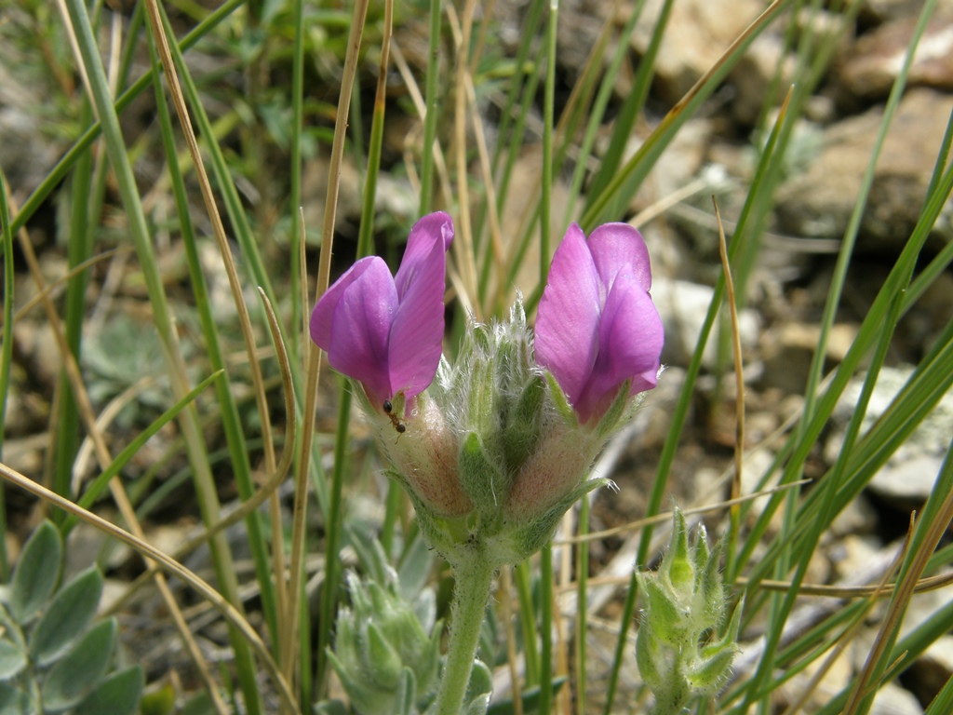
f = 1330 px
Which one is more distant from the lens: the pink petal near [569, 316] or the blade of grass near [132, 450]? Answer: The blade of grass
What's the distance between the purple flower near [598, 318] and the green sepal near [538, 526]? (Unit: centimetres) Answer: 2.1cm
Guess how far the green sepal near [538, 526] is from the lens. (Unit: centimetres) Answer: 13.1cm
